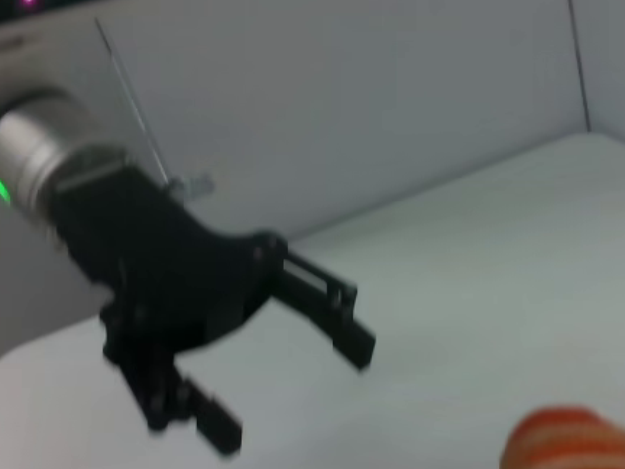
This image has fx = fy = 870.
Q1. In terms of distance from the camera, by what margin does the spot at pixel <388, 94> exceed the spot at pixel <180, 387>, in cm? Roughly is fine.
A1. 43 centimeters farther.

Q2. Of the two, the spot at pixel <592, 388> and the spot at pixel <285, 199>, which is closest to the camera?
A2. the spot at pixel <592, 388>

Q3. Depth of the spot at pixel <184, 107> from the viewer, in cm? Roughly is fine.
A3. About 76 centimeters.

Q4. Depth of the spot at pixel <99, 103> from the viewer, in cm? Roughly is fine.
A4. 75 centimeters.

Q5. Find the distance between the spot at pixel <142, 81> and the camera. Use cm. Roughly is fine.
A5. Somewhere near 75 centimeters.

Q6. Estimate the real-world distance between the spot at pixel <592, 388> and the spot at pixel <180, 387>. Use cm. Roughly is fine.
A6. Best guess: 26 centimeters.

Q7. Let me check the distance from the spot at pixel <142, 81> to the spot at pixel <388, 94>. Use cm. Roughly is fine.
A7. About 21 centimeters, straight-line.

